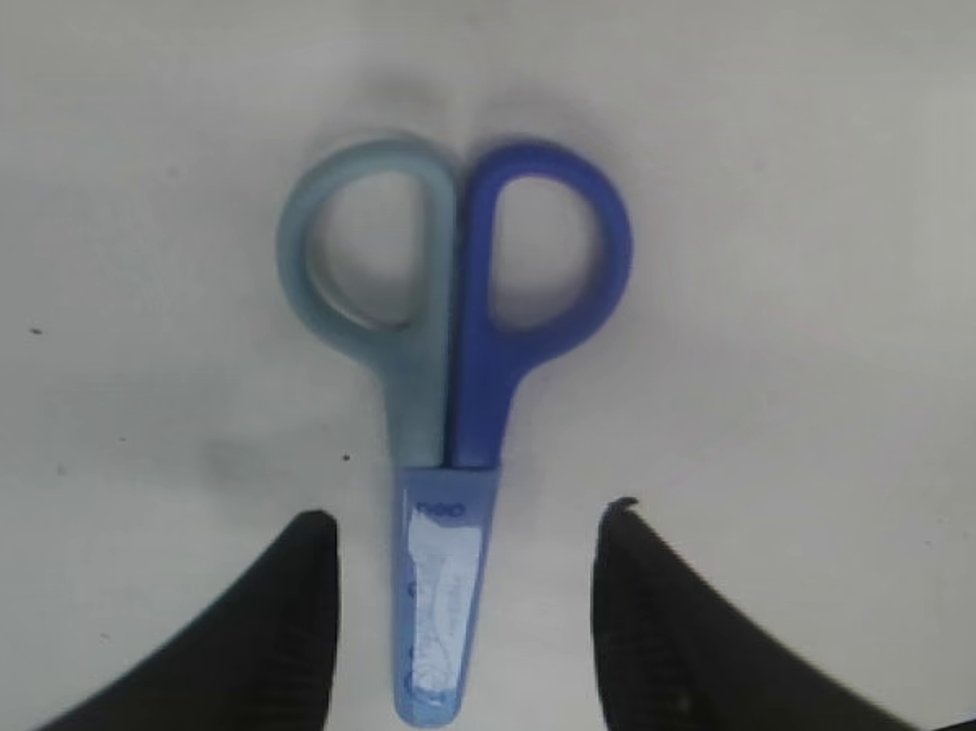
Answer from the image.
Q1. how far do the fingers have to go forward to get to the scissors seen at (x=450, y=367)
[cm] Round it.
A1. 2 cm

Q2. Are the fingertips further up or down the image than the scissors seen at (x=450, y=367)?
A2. down

